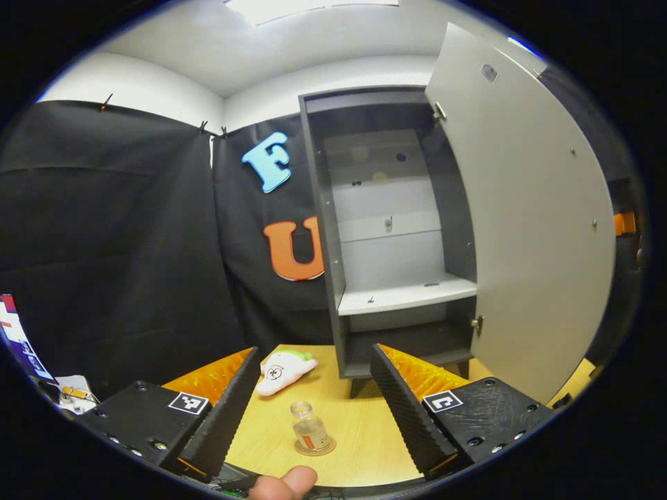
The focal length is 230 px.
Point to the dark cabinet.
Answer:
(391, 229)

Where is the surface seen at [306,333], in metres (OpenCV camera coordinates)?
(-0.116, 0.427, 0.927)

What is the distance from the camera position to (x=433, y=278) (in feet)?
2.056

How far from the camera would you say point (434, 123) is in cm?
48.5

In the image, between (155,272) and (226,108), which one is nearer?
(155,272)

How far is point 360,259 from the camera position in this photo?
2.337 ft

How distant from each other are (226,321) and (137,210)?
681 millimetres

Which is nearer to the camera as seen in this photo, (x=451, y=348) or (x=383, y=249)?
(x=451, y=348)

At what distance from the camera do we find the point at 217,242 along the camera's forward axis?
3.062ft

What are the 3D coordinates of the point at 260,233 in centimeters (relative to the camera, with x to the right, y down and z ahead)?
(-32.5, -8.4, 95.7)

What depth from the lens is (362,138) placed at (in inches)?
27.80

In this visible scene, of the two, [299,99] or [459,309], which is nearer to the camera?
[299,99]

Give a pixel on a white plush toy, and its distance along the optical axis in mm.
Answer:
(285, 369), 567 mm

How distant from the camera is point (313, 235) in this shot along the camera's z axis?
2.992 ft

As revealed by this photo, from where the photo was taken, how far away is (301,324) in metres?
0.927

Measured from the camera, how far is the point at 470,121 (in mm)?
306

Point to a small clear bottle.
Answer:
(310, 432)

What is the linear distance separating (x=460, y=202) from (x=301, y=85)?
1.734m

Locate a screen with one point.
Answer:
[20, 337]

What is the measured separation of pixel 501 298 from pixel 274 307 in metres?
0.871

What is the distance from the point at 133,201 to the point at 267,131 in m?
0.762
